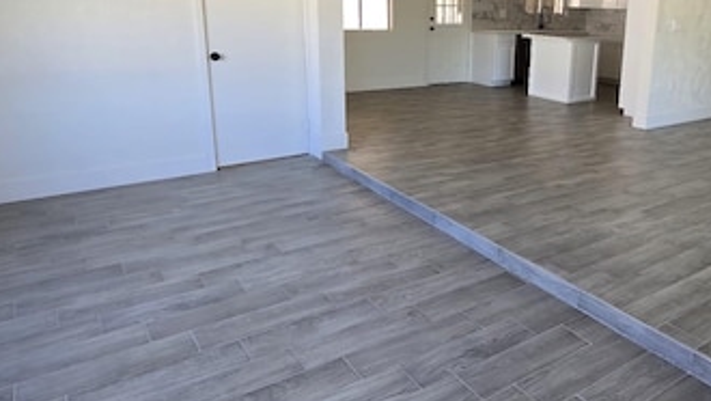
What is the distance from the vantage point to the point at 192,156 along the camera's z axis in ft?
17.6

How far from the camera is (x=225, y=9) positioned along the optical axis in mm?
5119

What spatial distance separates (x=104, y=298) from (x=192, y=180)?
6.69ft

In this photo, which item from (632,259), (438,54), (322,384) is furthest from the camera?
(438,54)

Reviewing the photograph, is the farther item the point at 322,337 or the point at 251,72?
the point at 251,72

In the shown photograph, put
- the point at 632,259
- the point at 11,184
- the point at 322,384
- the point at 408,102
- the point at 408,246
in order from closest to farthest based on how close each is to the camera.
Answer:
the point at 322,384 → the point at 632,259 → the point at 408,246 → the point at 11,184 → the point at 408,102

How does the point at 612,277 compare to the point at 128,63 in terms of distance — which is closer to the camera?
the point at 612,277

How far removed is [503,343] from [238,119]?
362cm

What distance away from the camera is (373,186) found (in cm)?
473

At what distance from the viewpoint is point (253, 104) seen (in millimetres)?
5529

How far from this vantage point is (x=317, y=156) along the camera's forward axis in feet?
18.7

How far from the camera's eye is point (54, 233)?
421 centimetres

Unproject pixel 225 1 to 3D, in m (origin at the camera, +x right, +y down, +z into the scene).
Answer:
(-1.07, -1.72, 5.09)

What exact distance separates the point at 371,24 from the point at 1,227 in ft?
20.2

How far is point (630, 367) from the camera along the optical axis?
2378 millimetres

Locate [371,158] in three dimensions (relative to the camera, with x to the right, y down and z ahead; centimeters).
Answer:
(18, -40, 532)

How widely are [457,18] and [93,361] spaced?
8344 millimetres

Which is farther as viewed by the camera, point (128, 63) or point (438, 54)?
point (438, 54)

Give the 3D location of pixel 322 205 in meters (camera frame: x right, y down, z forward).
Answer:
(-0.21, 0.03, 4.48)

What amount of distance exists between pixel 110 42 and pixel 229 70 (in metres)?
0.92

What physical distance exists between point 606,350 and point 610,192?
1961mm

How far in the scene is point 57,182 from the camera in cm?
494

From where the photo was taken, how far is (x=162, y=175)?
5.28 m
